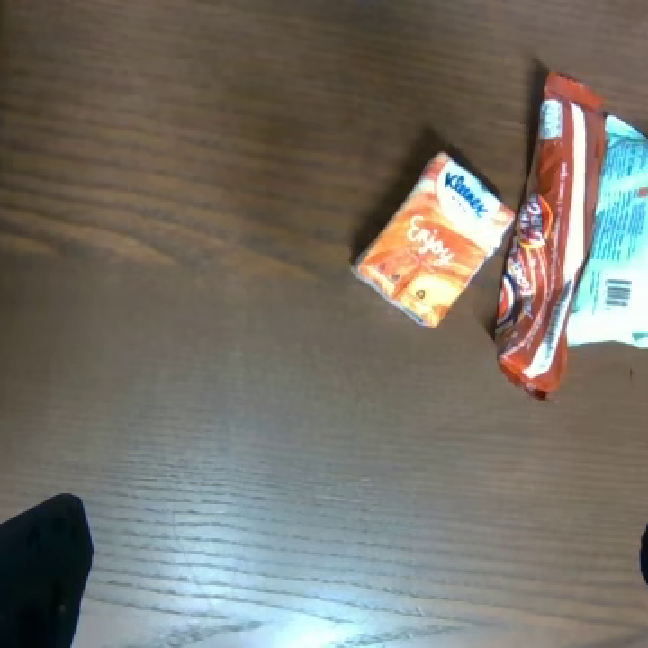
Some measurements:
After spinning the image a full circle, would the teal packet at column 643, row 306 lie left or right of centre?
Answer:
right
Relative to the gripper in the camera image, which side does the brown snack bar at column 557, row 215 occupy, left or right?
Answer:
right
